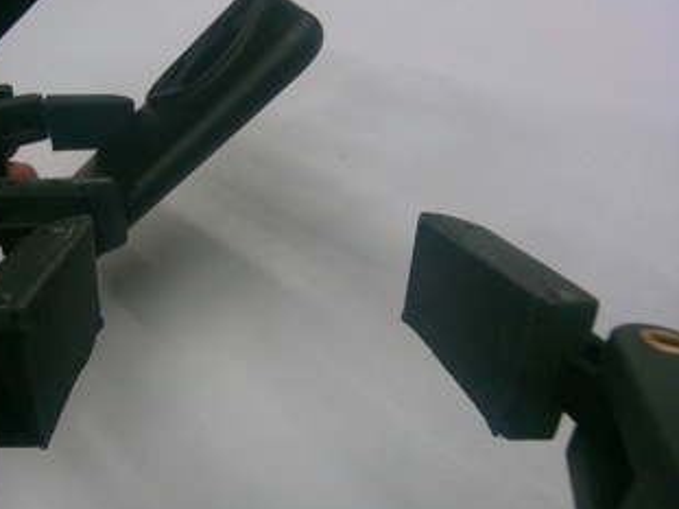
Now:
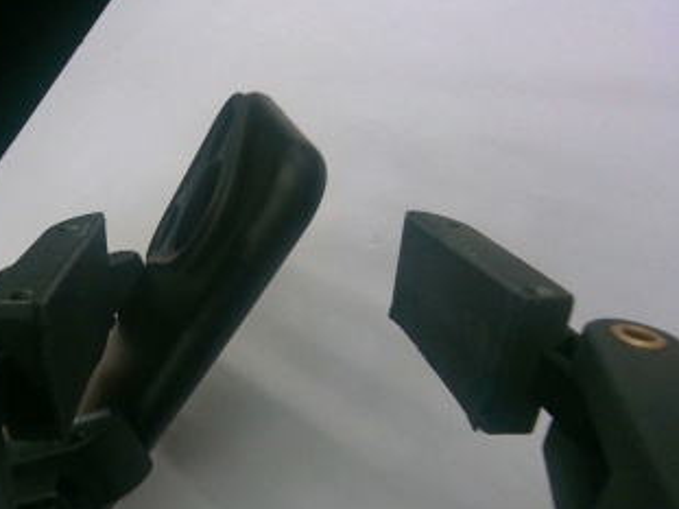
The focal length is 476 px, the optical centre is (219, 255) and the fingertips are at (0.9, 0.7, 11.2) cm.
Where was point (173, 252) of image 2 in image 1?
[179, 86]
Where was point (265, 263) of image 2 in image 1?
[260, 95]
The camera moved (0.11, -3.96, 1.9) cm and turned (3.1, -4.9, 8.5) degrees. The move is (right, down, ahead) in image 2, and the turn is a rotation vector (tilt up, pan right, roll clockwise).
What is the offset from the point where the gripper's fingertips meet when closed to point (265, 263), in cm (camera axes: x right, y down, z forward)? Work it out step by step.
In image 1: (260, 95)
Lens distortion: small
Without the rotation = (260, 95) rotated by (-3.1, 4.9, -8.5) degrees = (278, 115)
Shift in y = 115 - 263 = -148 px
Pixels from centre = 115 - 255 = -140 px
Depth = (focal length * move down - pixels from centre * move ahead) / shift = (476 * (-3.96) - (-140) * 1.9) / (-148) = (-1884.96 - (-266)) / (-148) = -1618.96 / (-148) = 10.9 cm
Right of the camera = (x - centre x) * depth / focal length = (265 - 219) * 10.9 / 476 = 1.1 cm
Down from the camera = (y - centre y) * depth / focal length = (263 - 255) * 10.9 / 476 = 0.2 cm
From the fingertips = (right, down, depth) - fingertips = (1.1, 0.2, 10.9) - (0.9, 0.7, 11.2) = (0.2, -0.5, -0.3) cm
If I closed now, would that point be between the fingertips? yes
